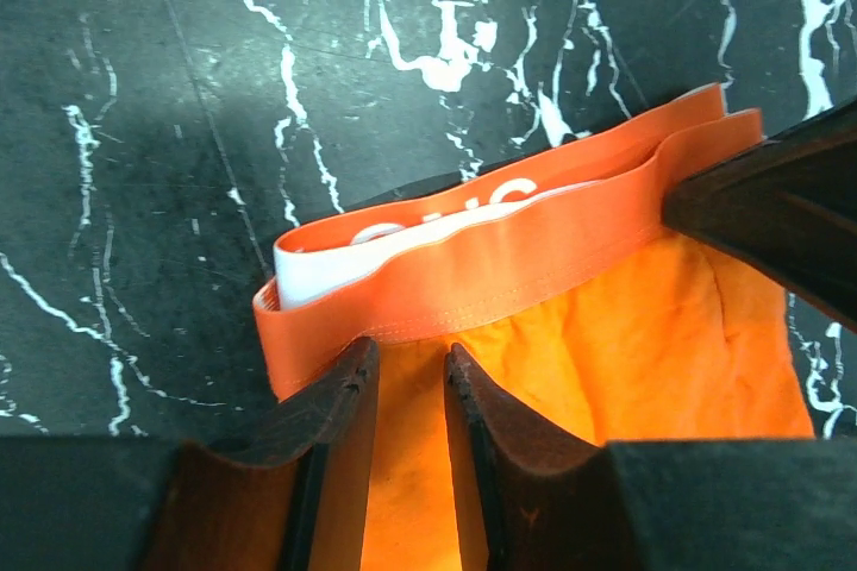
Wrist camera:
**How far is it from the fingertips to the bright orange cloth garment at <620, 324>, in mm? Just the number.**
69

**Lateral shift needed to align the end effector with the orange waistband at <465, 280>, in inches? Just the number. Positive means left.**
-0.6

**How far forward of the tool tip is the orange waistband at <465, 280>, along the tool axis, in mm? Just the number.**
12

